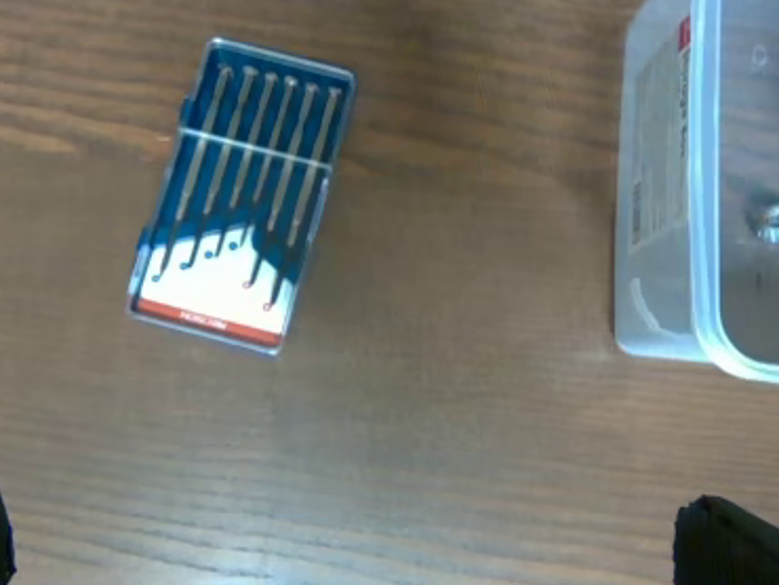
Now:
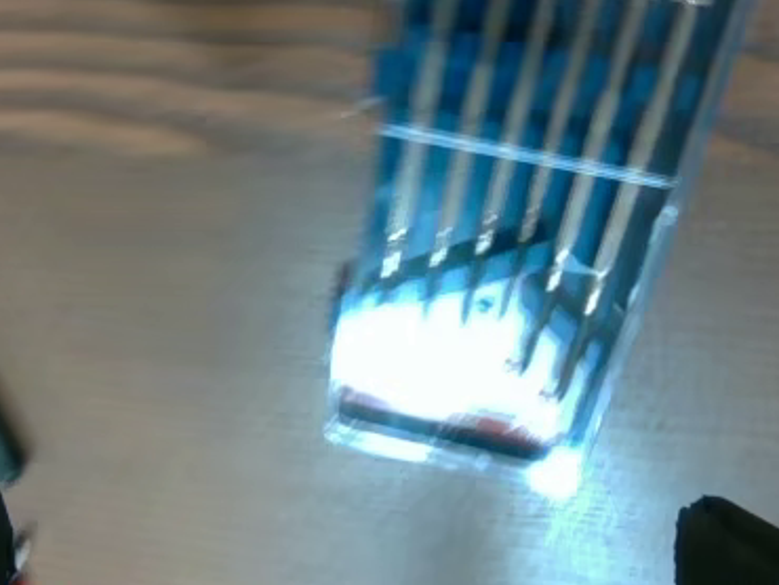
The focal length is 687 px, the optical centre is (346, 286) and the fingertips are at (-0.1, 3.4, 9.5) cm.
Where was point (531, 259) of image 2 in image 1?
[258, 212]
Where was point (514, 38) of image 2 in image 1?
[252, 103]
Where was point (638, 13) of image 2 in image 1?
[310, 96]
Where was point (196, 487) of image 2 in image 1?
[16, 384]
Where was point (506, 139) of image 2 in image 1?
[247, 147]
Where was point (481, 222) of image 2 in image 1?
[231, 191]
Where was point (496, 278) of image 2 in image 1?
[239, 224]
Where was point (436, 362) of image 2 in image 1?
[201, 280]
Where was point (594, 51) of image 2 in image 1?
[290, 111]
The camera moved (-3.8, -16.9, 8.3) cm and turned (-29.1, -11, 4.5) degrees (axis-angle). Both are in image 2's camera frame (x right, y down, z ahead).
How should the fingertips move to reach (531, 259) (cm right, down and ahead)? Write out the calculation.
In image 1: (258, 212)
Lens distortion: small
With the camera's turn undone = (258, 212) rotated by (29.1, 11, -4.5) degrees = (366, -194)
Parallax in y = -194 - 259 = -453 px
Pixels from centre = -194 - 286 = -480 px
Depth = (focal length · move down - pixels from centre · move ahead) / parallax = (687 · (-16.9) - (-480) · 8.3) / (-453) = (-11610.3 - (-3984)) / (-453) = -7626.3 / (-453) = 16.8 cm
Right of the camera = (x - centre x) · depth / focal length = (531 - 346) · 16.8 / 687 = 4.5 cm
Down from the camera = (y - centre y) · depth / focal length = (259 - 286) · 16.8 / 687 = -0.7 cm
From the fingertips = (right, down, depth) - fingertips = (4.5, -0.7, 16.8) - (-0.1, 3.4, 9.5) = (4.6, -4.1, 7.3) cm
Between the fingers? no
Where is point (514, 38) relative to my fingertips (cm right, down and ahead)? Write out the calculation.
In image 1: (252, 103)
Lens distortion: small
With the camera's turn undone = (252, 103) rotated by (29.1, 11, -4.5) degrees = (343, -366)
Parallax in y = -366 - 38 = -404 px
Pixels from centre = -366 - 286 = -652 px
Depth = (focal length · move down - pixels from centre · move ahead) / parallax = (687 · (-16.9) - (-652) · 8.3) / (-404) = (-11610.3 - (-5411.6)) / (-404) = -6198.7 / (-404) = 15.3 cm
Right of the camera = (x - centre x) · depth / focal length = (514 - 346) · 15.3 / 687 = 3.7 cm
Down from the camera = (y - centre y) · depth / focal length = (38 - 286) · 15.3 / 687 = -5.5 cm
From the fingertips = (right, down, depth) - fingertips = (3.7, -5.5, 15.3) - (-0.1, 3.4, 9.5) = (3.8, -8.9, 5.8) cm
Between the fingers? no
